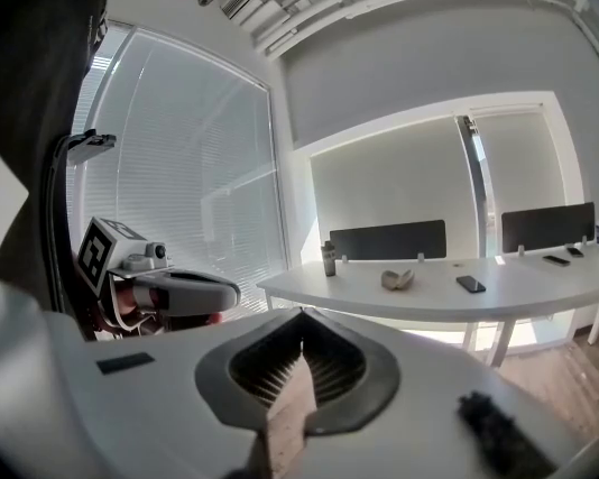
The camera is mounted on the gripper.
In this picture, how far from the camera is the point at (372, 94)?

0.930 m.

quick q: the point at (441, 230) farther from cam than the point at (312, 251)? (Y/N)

N

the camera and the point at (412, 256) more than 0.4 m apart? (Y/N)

Y

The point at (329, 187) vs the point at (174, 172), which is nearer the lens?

The point at (174, 172) sits closer.

